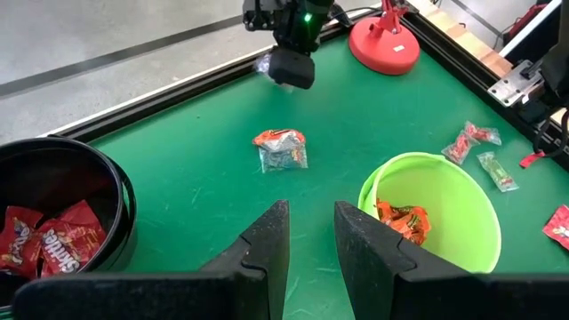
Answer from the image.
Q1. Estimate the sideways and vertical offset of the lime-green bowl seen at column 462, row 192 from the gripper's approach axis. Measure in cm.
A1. right: 20.0; down: 9.5

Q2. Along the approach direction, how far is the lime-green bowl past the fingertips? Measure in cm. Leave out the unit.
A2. 21.5

